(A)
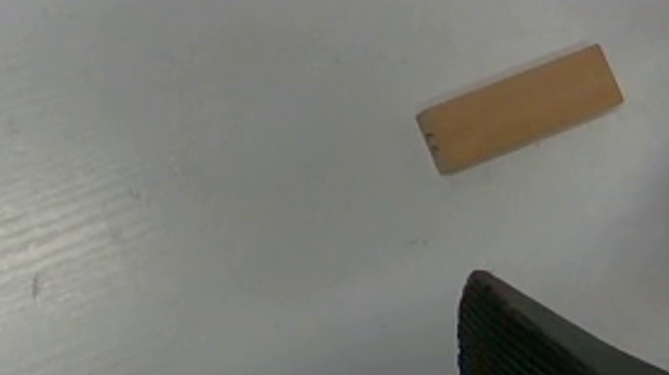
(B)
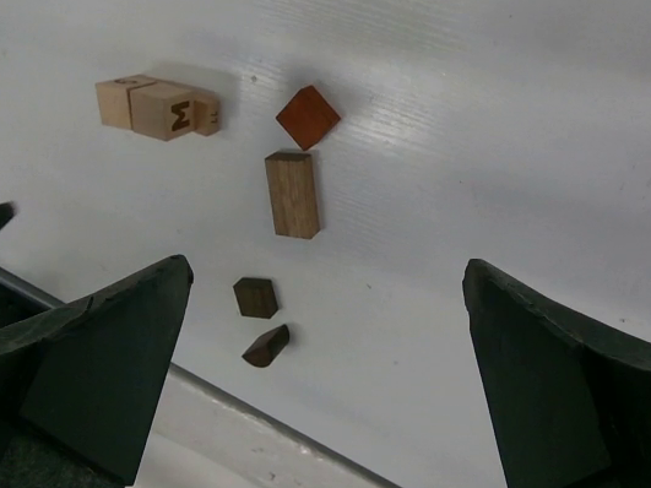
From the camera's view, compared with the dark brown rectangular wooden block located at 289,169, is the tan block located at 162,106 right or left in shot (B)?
left
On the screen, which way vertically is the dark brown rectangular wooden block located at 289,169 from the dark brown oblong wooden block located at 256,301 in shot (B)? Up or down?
up
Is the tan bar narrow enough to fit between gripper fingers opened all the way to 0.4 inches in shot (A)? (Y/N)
N
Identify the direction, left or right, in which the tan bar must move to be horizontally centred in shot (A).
left
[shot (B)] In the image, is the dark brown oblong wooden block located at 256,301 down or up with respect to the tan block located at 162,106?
down
